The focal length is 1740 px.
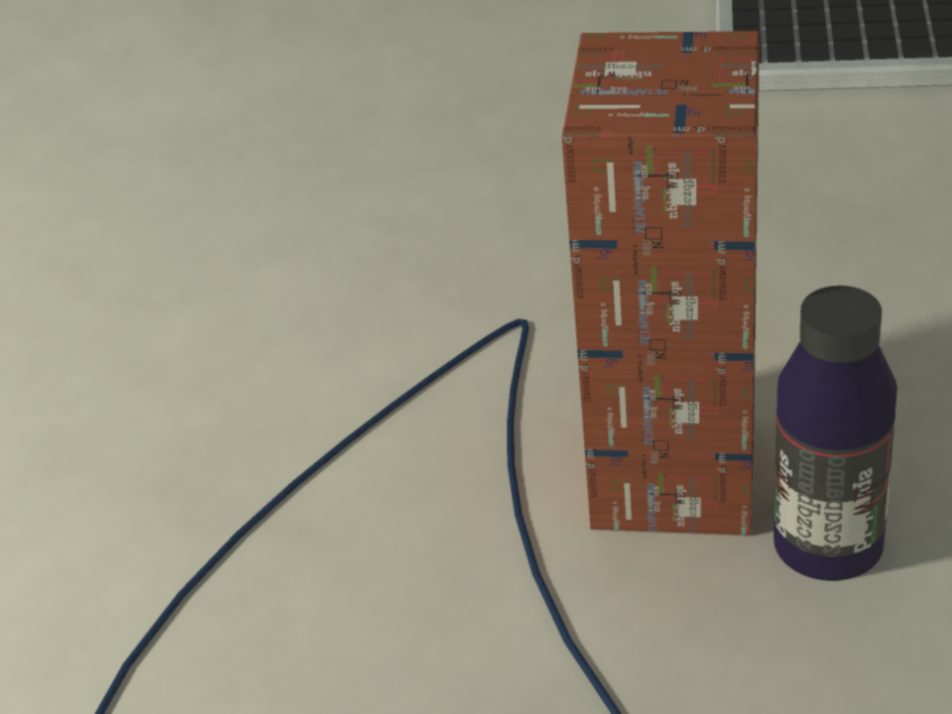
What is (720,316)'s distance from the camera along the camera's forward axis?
0.66 m

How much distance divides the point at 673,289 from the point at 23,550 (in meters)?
0.32

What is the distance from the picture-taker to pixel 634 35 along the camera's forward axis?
666mm

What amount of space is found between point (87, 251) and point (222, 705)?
0.33 m

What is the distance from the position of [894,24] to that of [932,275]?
219mm

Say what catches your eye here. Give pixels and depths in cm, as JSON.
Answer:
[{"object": "box", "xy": [665, 275], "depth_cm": 65.3}]

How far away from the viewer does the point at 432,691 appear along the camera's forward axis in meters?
0.69

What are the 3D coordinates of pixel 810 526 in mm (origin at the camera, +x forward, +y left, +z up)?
(699, -134, -68)

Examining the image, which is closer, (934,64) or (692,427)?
(692,427)

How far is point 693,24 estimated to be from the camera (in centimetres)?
106.3

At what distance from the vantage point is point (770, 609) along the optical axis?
0.71 m

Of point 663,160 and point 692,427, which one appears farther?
point 692,427

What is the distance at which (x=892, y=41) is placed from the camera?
0.99 meters

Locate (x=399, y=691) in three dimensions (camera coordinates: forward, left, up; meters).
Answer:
(0.693, 0.031, -0.133)

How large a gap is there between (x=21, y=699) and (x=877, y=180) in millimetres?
508

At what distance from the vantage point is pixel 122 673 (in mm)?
710

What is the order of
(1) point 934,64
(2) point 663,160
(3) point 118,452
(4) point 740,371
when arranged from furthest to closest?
(1) point 934,64 > (3) point 118,452 > (4) point 740,371 > (2) point 663,160

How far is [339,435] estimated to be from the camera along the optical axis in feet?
2.66
